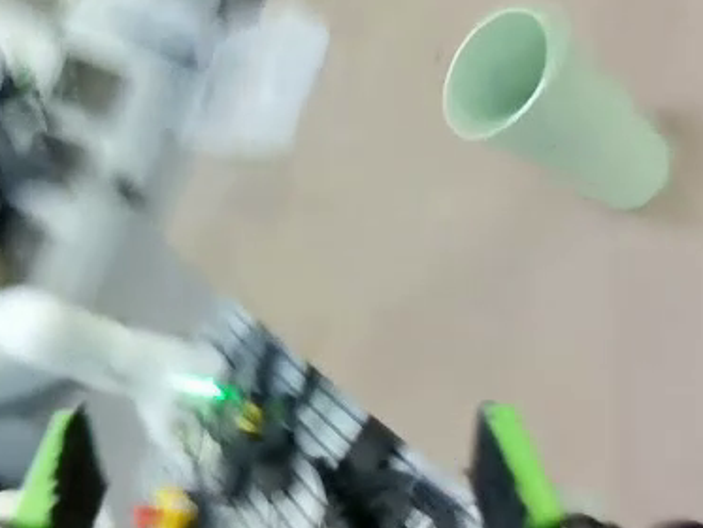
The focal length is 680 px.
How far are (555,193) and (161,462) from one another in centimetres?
94.4

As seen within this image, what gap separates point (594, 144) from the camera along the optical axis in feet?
1.314

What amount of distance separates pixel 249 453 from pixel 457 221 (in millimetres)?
509

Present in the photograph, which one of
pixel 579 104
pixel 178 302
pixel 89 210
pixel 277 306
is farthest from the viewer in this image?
pixel 89 210

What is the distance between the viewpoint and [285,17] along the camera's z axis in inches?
37.77

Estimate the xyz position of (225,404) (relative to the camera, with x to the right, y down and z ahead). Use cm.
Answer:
(-19.4, 22.2, 104.6)

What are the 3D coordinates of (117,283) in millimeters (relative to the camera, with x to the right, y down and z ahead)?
(-1372, 130, 3876)

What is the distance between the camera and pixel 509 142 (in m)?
0.392

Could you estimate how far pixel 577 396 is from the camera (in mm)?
458

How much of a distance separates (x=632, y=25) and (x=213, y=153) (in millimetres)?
763

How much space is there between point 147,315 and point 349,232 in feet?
9.237

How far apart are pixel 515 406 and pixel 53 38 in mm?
3929

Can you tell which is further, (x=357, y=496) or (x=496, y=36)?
(x=357, y=496)

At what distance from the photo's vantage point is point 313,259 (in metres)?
0.772

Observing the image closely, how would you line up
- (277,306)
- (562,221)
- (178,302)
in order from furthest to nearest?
1. (178,302)
2. (277,306)
3. (562,221)

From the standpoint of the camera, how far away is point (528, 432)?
48.0cm

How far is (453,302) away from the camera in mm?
583

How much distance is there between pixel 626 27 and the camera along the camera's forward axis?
50.5 centimetres

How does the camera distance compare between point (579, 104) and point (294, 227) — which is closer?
point (579, 104)

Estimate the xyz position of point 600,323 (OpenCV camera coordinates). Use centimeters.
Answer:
(17.5, 4.3, 46.1)

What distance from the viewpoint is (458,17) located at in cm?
68.6

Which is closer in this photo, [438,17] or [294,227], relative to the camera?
[438,17]

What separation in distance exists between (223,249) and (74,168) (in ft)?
10.941
